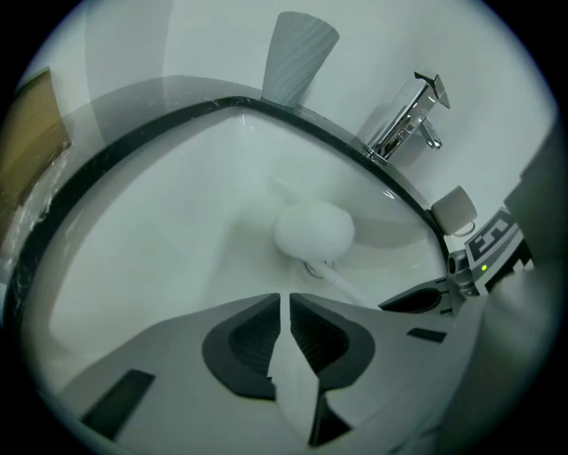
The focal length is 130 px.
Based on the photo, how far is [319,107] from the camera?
0.642 feet

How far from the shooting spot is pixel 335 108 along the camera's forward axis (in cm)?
19.1

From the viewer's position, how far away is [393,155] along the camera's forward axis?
0.217m

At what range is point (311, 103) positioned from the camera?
0.636 ft

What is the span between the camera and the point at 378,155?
190 mm

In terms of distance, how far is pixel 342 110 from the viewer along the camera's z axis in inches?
7.48
